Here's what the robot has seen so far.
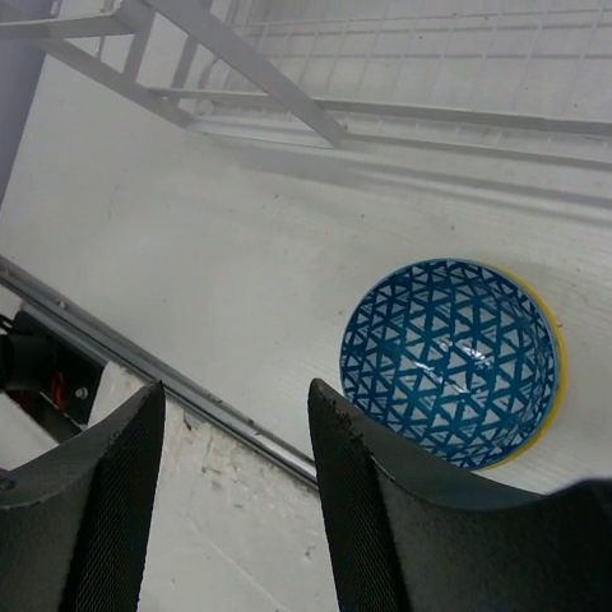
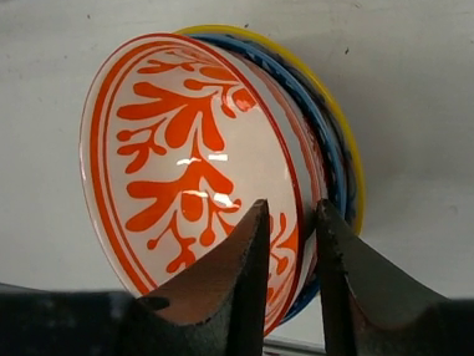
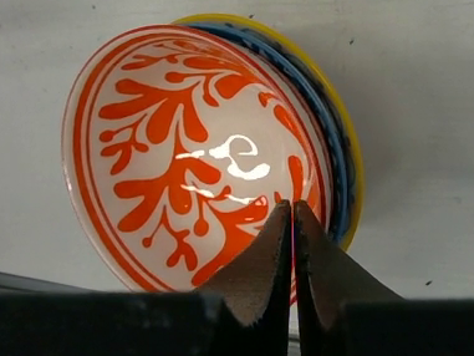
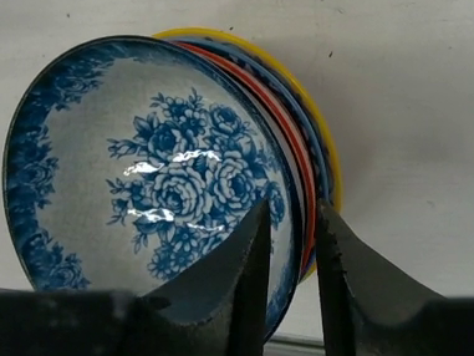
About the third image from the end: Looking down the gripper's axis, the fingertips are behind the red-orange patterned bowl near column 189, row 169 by 4.7cm.
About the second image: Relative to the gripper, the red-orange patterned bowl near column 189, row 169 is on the left.
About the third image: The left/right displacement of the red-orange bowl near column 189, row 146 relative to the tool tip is 4.7cm to the left.
